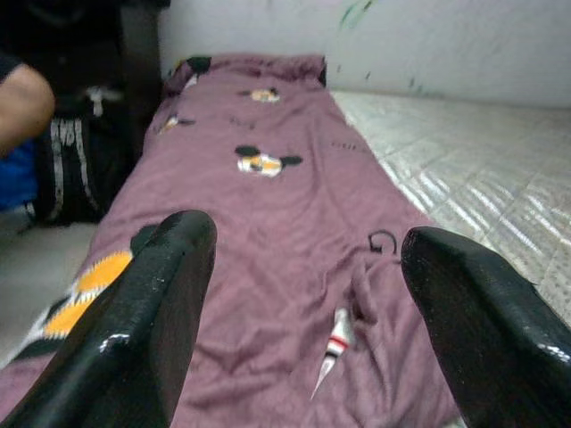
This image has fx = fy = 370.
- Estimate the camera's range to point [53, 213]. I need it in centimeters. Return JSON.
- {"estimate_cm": 110.4}
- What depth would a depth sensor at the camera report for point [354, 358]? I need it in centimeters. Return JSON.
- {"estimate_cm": 27.7}
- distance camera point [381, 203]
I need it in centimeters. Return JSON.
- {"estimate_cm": 57.4}
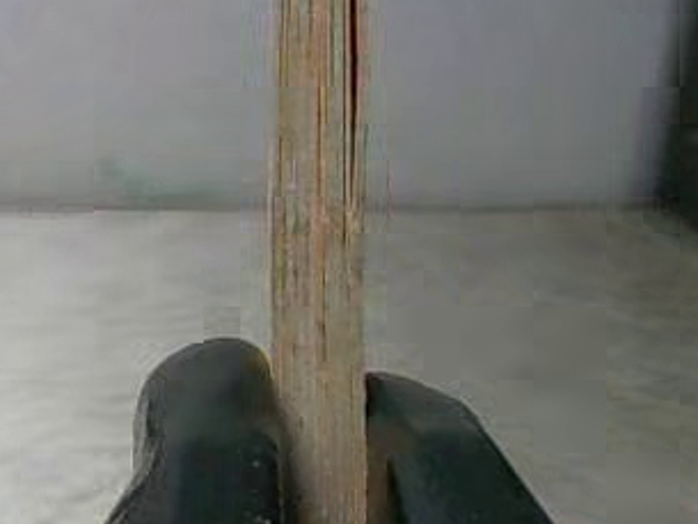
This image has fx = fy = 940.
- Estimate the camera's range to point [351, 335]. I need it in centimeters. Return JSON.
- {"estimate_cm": 7.8}
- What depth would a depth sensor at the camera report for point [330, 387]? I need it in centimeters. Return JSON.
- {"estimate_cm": 7.7}
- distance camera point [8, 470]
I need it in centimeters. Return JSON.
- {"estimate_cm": 74.6}
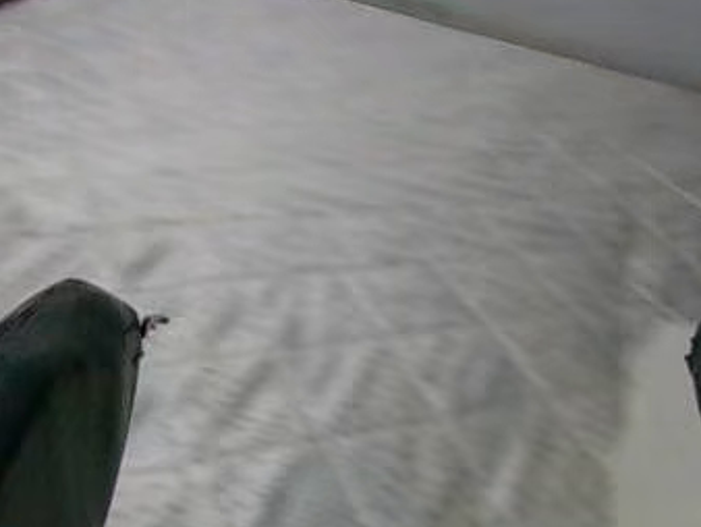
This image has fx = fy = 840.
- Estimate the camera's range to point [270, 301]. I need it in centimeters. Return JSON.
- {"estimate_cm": 71.9}
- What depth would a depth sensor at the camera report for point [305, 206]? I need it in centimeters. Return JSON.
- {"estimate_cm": 85.7}
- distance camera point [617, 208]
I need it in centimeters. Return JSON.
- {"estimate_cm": 93.7}
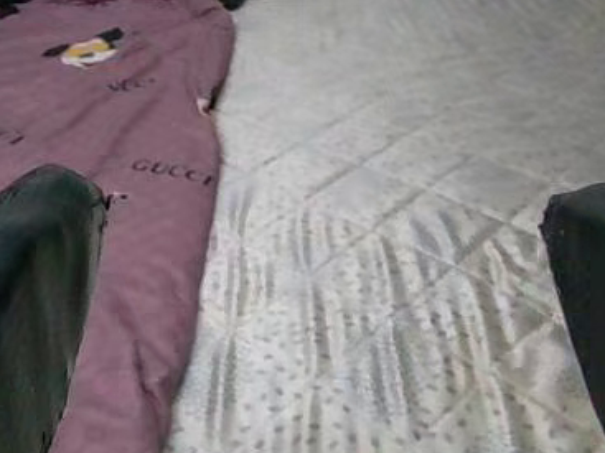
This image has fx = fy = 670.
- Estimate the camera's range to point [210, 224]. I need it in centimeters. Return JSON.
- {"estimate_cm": 72.9}
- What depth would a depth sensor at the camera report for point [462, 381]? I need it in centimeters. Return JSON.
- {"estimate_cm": 54.9}
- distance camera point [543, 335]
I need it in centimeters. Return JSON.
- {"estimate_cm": 58.3}
